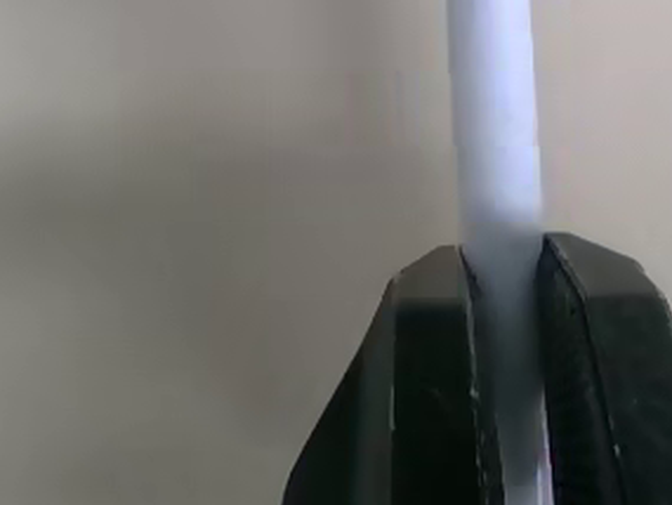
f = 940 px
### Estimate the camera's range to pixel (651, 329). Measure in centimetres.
about 7 centimetres

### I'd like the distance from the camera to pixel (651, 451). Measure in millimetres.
about 63 millimetres

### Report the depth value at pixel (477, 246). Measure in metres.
about 0.09 metres

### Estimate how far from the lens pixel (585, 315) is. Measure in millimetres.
about 73 millimetres

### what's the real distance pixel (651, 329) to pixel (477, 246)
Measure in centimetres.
about 2 centimetres

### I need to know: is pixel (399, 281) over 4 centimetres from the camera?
yes

